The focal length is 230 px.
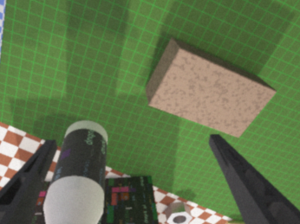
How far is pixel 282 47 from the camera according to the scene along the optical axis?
0.235m

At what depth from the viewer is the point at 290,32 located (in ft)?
0.747

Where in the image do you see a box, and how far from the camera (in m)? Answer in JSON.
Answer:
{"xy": [206, 89], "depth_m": 0.209}

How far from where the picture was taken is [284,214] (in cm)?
8.0

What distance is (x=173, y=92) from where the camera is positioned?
207mm

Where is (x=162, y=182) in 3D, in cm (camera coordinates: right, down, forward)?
(1.6, 9.5, 31.7)

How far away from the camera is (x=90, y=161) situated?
0.667 feet

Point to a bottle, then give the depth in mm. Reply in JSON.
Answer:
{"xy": [75, 198], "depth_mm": 169}

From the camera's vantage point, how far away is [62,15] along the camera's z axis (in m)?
0.194

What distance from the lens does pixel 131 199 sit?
0.898ft

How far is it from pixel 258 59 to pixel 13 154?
28.5 centimetres

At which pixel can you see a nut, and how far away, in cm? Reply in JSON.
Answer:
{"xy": [178, 210], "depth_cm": 33.1}

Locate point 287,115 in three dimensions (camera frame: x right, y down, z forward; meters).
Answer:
(0.156, 0.004, 0.280)

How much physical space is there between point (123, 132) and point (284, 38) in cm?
18.5

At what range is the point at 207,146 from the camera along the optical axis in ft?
0.957
